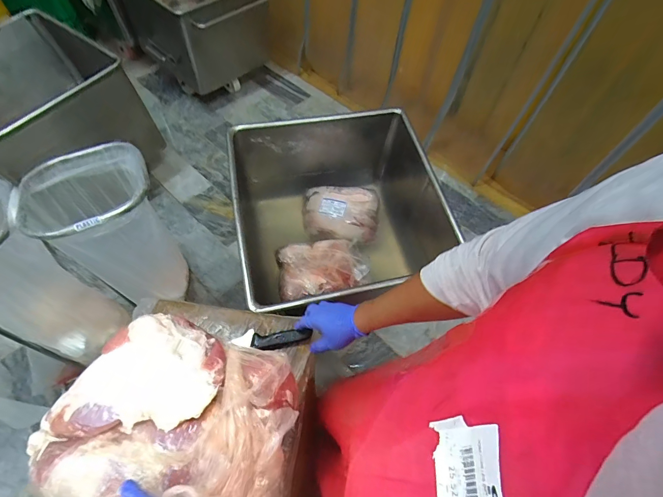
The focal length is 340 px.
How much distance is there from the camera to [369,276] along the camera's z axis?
1.21 m

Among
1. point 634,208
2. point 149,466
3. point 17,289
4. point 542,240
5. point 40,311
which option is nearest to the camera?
point 634,208

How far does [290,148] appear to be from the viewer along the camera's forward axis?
1265 millimetres

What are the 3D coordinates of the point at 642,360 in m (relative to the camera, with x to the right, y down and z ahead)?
(0.151, 0.054, 0.163)

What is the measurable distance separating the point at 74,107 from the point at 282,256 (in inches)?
39.22

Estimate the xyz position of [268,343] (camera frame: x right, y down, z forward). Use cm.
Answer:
(-13.5, 20.4, 71.6)

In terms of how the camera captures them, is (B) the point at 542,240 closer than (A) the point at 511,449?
No

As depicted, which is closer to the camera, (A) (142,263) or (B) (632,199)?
(B) (632,199)

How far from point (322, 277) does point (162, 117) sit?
1758 millimetres

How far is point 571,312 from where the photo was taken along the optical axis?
0.21m

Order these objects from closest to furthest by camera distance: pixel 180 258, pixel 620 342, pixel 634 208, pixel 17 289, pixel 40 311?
pixel 620 342, pixel 634 208, pixel 17 289, pixel 40 311, pixel 180 258

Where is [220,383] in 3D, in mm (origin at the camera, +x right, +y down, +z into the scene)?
(-168, 206, 511)

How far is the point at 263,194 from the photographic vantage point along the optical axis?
1415 millimetres

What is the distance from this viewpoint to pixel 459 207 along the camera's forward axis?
1.84 m

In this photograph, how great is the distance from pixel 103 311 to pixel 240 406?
3.158 ft

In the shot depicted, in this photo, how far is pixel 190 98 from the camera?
2036mm

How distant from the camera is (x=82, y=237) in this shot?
31.01 inches

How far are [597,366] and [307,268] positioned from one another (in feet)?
3.42

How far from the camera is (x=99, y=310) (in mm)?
1158

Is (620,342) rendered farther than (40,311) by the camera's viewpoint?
No

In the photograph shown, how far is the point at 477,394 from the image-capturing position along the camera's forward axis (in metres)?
0.23

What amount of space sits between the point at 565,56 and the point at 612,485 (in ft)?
6.21

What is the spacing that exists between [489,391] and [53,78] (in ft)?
7.01
